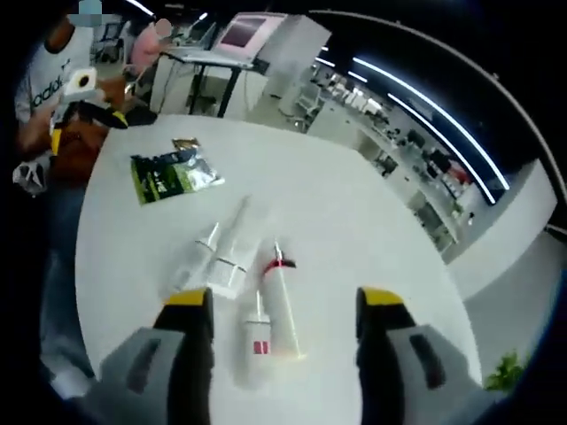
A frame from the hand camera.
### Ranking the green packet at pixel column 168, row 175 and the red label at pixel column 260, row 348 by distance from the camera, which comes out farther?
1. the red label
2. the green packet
2

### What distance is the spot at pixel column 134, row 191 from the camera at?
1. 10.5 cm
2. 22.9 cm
2

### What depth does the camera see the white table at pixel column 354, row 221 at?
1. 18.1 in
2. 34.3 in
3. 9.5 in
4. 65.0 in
1

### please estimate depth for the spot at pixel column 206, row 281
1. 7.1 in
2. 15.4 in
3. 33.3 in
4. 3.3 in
1

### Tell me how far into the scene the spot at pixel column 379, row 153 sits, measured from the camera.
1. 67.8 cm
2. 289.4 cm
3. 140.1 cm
2

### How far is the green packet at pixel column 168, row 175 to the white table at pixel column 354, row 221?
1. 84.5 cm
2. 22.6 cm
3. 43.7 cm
3

